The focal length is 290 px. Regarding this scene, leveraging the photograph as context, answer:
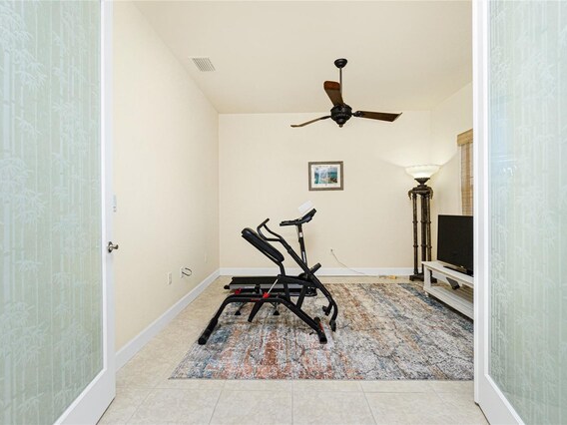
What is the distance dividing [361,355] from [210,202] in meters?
3.08

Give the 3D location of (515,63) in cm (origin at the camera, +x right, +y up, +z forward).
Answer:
(97, 62, 121)

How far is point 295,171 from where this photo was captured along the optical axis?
4.87 meters

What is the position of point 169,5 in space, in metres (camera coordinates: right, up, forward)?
(-0.90, 1.64, 2.29)

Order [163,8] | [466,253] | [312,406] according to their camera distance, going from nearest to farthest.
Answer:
[312,406] < [163,8] < [466,253]

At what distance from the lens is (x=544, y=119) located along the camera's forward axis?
1.04 m

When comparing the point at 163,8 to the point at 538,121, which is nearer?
the point at 538,121

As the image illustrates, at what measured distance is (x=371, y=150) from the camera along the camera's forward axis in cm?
481

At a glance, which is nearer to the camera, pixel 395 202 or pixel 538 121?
pixel 538 121

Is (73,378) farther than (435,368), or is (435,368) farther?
(435,368)

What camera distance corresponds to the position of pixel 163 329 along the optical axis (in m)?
2.61

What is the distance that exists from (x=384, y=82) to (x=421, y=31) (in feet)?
3.52

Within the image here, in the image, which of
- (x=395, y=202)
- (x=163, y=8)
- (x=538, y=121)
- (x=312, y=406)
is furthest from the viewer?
(x=395, y=202)

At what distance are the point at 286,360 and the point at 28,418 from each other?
1392 millimetres

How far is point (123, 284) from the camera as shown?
6.88 feet

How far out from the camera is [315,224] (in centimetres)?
485

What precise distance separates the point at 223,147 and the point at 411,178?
3.19 meters

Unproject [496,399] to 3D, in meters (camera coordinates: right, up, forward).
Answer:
(1.01, -0.89, 1.38)

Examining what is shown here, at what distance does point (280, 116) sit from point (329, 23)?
2.40 m

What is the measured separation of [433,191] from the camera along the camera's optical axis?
15.1 ft

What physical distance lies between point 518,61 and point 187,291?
3.35m

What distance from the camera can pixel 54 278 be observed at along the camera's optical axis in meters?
1.17

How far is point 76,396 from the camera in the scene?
1308mm
